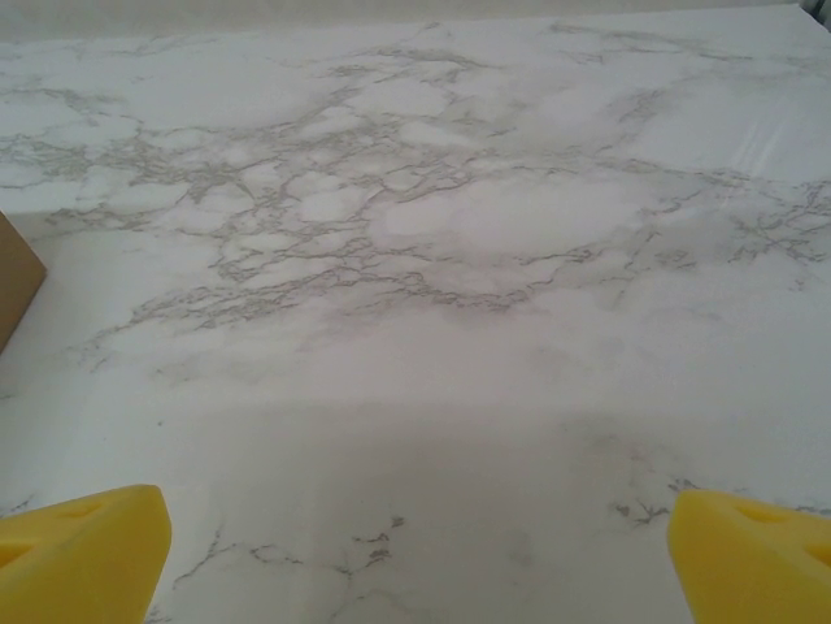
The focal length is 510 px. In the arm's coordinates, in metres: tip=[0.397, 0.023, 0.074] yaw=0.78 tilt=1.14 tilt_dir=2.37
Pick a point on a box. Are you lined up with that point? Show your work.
Box: at (21, 269)
Spot straight below the gripper: (429, 592)
Offset right in the image ≈ -0.166 m
Offset up in the image ≈ 0.116 m
Image right, in the arm's axes = (cos(yaw), sin(yaw)) = (cos(0.78), sin(0.78)) = (0.711, 0.703)
Image up, in the arm's axes = (-sin(yaw), cos(yaw)) = (-0.703, 0.711)
Move = offset right × image right + offset up × image up = -0.166 × (0.711, 0.703) + 0.116 × (-0.703, 0.711) = (-0.200, -0.034) m
Target = tip + move = (0.397, 0.023) + (-0.200, -0.034) = (0.197, -0.011) m
Distance to move = √((-0.200)² + (-0.034)²) = 0.203 m
Lined up (within 0.02 m)? 0.203 ≥ 0.02, so no
